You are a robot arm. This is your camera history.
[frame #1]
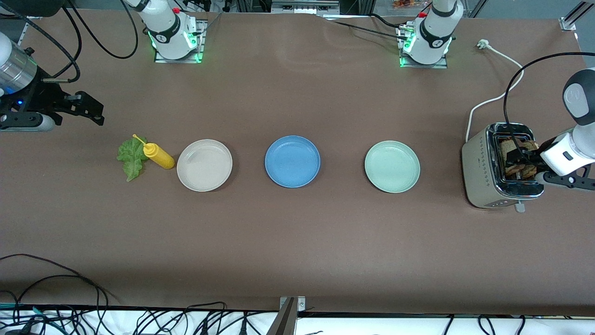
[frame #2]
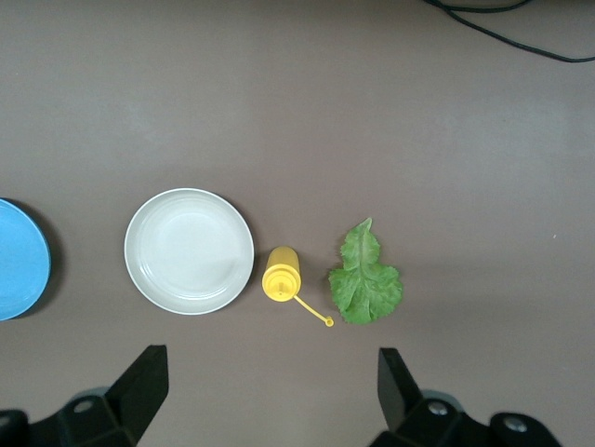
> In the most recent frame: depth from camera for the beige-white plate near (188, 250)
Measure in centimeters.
about 56.9 centimetres
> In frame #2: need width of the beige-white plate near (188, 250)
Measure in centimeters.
about 19.9 centimetres
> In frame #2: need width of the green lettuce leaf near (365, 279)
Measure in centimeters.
about 9.4 centimetres
